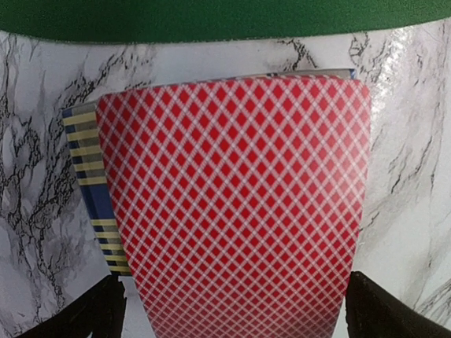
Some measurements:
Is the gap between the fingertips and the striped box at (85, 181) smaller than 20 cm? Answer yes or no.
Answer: yes
